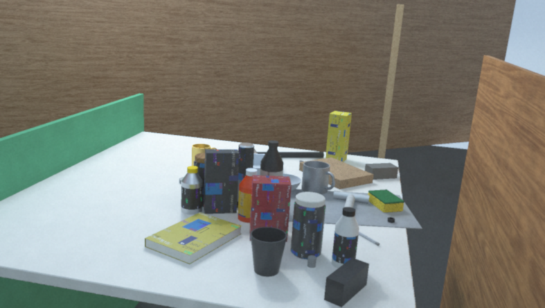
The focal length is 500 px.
**Distance of the point at (457,218) from the lens?**
2.08 m

**Of the jar located at (308,224) and the box located at (344,174), which lies nearer to the camera?**
the jar

**So how far away from us is the book located at (193,237) in this picture?**
1.23 m

